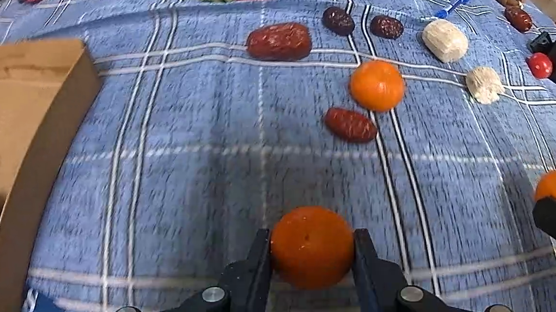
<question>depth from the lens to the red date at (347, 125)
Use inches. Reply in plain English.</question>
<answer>In camera coordinates, the red date at (347, 125) has a depth of 6.4 inches.</answer>
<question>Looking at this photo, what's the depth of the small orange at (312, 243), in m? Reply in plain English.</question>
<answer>The small orange at (312, 243) is at a depth of 0.101 metres.</answer>
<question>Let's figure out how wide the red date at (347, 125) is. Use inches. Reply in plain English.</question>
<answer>A gripper closing on the red date at (347, 125) needs an opening of about 0.7 inches.</answer>
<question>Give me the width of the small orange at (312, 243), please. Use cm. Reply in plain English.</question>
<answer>In reality, the small orange at (312, 243) is 3.0 centimetres wide.</answer>
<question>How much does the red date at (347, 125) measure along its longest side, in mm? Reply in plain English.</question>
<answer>The true length of the red date at (347, 125), not its pixel size, is 31 millimetres.</answer>
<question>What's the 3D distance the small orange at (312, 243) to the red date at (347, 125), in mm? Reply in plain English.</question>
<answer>Between the small orange at (312, 243) and the red date at (347, 125), the distance is 81 millimetres.</answer>
